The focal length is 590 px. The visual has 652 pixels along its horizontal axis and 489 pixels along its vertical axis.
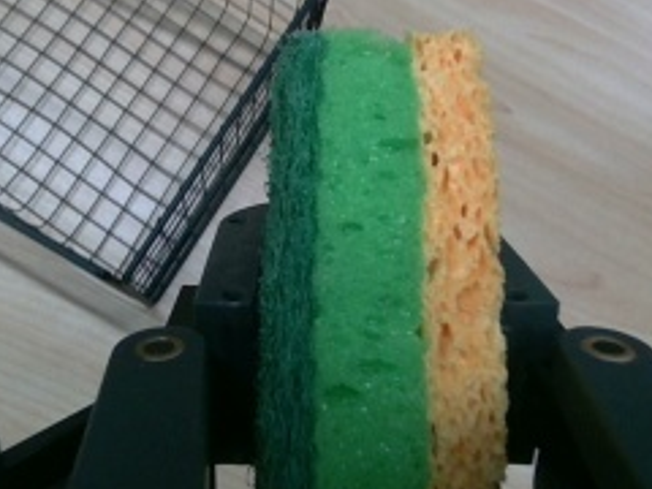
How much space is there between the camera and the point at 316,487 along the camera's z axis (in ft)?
0.205

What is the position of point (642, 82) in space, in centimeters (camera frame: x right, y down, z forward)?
(16.8, -8.6, 31.6)

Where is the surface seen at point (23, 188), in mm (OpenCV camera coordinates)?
(-137, -25, 260)

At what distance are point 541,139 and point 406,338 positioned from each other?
263 mm

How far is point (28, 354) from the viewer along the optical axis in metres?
0.246

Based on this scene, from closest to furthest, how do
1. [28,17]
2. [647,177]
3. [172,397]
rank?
[172,397], [28,17], [647,177]

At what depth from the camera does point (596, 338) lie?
76 millimetres

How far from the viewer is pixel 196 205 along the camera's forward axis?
0.882 ft

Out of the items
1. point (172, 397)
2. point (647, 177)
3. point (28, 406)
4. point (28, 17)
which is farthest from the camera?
point (647, 177)

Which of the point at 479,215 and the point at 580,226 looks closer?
the point at 479,215

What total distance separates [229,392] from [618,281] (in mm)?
261

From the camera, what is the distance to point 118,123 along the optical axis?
0.889 ft

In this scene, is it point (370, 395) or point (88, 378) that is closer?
point (370, 395)

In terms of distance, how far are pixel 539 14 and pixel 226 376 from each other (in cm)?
30.6

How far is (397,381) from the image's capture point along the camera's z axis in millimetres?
64

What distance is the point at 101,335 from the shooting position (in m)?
0.252

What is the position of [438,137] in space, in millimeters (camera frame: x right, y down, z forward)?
(13, -13, 71)

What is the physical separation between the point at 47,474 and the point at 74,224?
0.213 m

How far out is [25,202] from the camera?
25.9 centimetres

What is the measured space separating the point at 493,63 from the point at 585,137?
0.197ft

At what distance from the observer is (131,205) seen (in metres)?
0.265

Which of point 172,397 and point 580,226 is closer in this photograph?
point 172,397
